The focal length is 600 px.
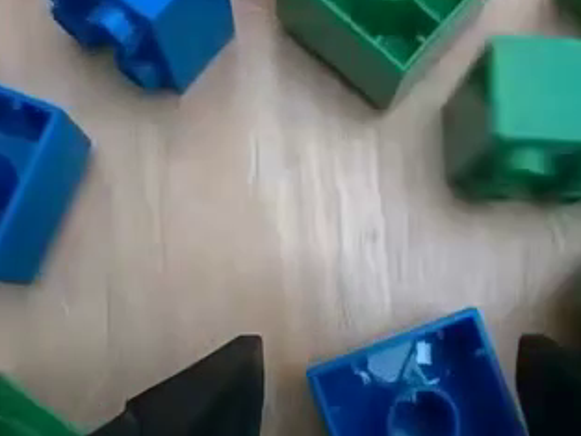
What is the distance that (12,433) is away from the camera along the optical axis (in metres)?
0.101

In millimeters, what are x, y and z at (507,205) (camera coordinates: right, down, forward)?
(47, -3, 127)

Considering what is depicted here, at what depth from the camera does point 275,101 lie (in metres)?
0.131

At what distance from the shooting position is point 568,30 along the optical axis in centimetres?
13.6

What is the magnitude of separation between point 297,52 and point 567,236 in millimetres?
71

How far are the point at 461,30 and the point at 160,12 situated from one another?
0.066 metres

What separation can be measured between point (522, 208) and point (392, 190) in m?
0.029

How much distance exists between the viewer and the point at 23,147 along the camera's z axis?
0.112 metres

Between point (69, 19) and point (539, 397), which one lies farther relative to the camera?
point (69, 19)

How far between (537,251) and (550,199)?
0.038 ft

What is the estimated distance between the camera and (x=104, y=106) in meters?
0.130

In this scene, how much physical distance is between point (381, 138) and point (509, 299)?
44 millimetres

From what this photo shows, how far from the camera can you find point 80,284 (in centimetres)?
12.3

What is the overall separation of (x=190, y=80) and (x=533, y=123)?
0.232 feet

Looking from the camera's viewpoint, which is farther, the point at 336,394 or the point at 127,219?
the point at 127,219

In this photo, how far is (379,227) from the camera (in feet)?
0.414

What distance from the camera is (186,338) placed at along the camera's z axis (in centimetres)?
12.1

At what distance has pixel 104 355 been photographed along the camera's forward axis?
0.120 m

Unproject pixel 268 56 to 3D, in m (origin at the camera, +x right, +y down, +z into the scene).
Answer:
(-0.005, -0.035, 0.133)

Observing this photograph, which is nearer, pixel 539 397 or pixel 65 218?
pixel 539 397

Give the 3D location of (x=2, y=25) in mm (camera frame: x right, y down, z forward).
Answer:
(-60, -41, 134)
